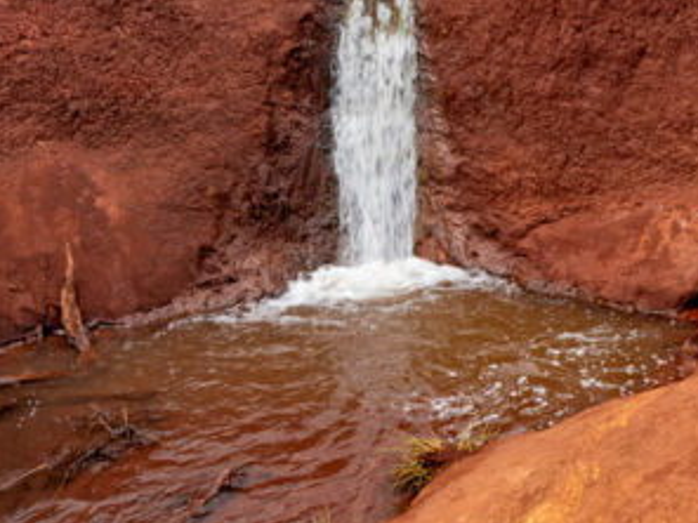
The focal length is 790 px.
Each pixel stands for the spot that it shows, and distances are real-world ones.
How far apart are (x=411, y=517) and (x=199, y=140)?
392 cm

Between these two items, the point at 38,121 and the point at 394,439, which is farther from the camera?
the point at 38,121

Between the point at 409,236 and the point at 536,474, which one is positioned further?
the point at 409,236

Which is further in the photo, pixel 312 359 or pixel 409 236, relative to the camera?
pixel 409 236

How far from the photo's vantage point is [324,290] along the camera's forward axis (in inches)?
231

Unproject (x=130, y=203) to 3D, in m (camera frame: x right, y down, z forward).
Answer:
(-1.40, -0.43, 5.76)

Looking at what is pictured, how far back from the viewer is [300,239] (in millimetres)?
6190

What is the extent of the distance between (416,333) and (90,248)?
2170 mm

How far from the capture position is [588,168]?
5.62 meters

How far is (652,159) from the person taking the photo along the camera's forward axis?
5.45 meters

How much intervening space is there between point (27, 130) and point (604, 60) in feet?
13.3

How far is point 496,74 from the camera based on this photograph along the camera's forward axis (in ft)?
19.5

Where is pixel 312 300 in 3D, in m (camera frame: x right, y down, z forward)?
(-0.20, 0.24, 5.72)

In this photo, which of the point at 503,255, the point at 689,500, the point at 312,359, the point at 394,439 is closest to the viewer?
the point at 689,500

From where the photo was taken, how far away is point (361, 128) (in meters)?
6.40

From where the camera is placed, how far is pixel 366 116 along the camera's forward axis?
6.41 meters

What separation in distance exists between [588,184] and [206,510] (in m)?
3.44

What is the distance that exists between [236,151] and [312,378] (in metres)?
2.16

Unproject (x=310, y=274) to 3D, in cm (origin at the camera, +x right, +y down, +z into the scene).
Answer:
(-24, 6, 612)

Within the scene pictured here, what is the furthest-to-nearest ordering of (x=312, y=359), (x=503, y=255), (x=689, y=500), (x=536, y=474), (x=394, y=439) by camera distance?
(x=503, y=255) > (x=312, y=359) > (x=394, y=439) > (x=536, y=474) > (x=689, y=500)

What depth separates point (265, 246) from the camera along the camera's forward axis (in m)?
6.01

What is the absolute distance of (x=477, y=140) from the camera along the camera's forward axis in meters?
6.00

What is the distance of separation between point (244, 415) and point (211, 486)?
24.1 inches
